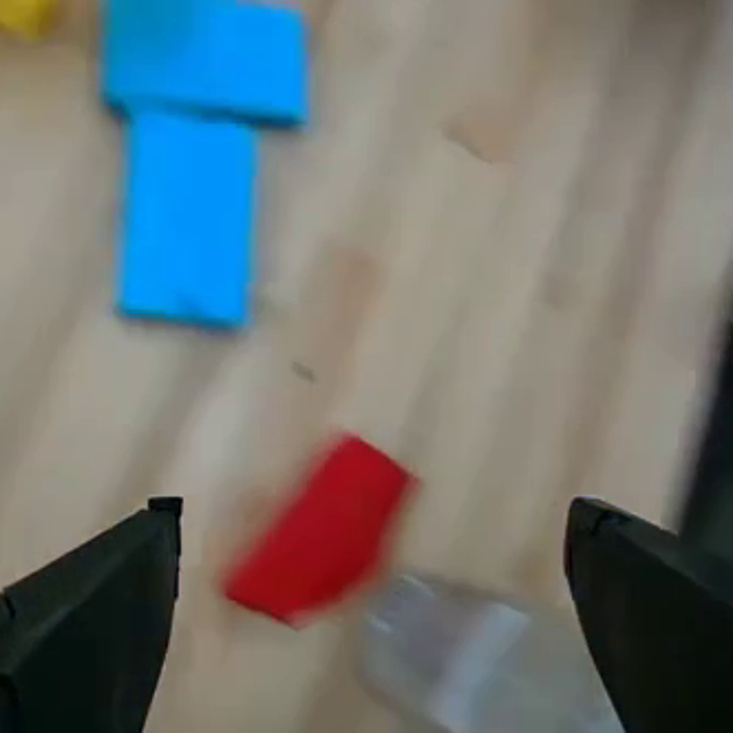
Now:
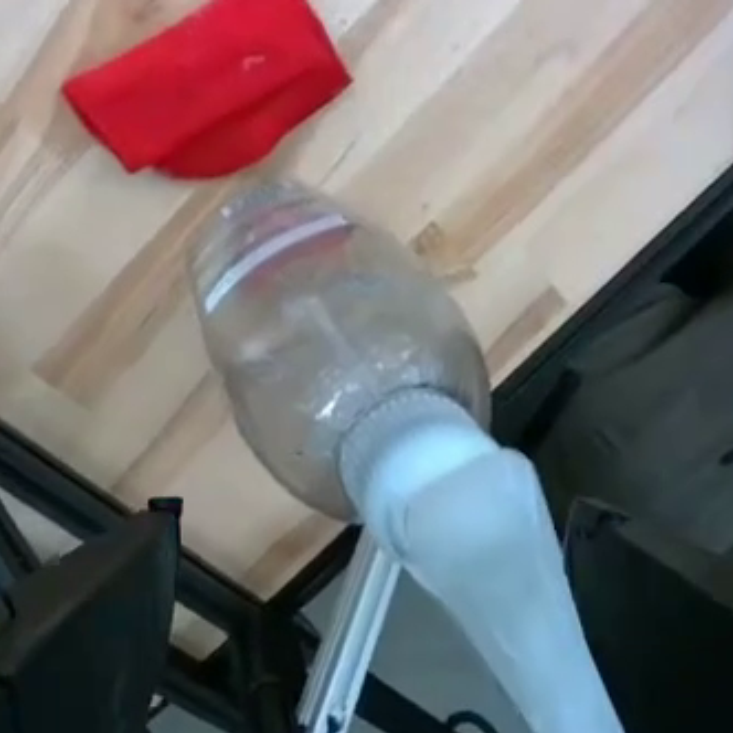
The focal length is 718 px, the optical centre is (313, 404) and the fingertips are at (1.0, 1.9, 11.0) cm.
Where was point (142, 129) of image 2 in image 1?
[287, 589]
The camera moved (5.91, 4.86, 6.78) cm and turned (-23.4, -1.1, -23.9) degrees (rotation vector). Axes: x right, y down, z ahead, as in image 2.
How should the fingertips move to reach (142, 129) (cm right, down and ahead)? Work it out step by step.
In image 1: (287, 589)
Lens distortion: small
With the camera's turn undone = (287, 589) rotated by (23.4, 1.1, 23.9) degrees = (290, 276)
Shift in x = 290 − 142 = 148 px
Pixels from centre = 290 − 313 = -23 px
Depth = (focal length × move right − pixels from centre × move ahead) / shift = (718 × 5.91 − (-23) × 6.78) / 148 = (4243.38 − (-155.94)) / 148 = 4399.32 / 148 = 29.7 cm
Right of the camera = (x − centre x) × depth / focal length = (142 − 313) × 29.7 / 718 = -7.1 cm
Down from the camera = (y − centre y) × depth / focal length = (129 − 404) × 29.7 / 718 = -11.4 cm
Offset = (right, down, depth) − fingertips = (-7.1, -11.4, 29.7) − (1.0, 1.9, 11.0) = (-8.1, -13.3, 18.7) cm
Between the fingers? no
